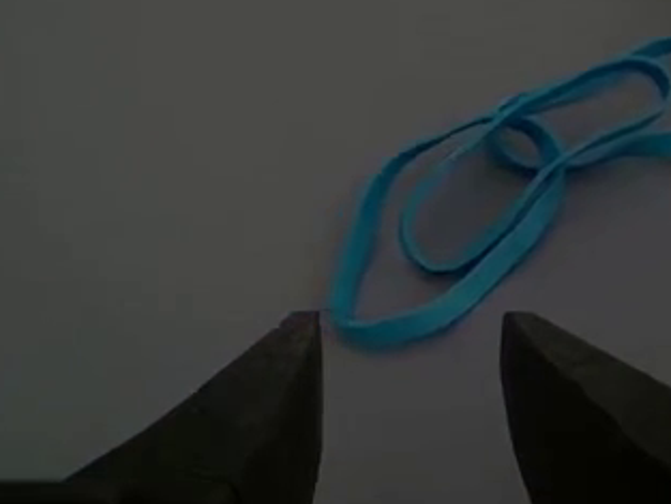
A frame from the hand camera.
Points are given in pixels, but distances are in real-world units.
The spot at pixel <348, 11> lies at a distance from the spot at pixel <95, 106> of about 85 mm.
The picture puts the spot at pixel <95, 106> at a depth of 212 mm.
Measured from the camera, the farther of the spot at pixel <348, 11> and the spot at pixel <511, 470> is the spot at pixel <348, 11>.
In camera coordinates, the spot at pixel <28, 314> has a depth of 175 mm.
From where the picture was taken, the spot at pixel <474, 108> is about 192 mm away.
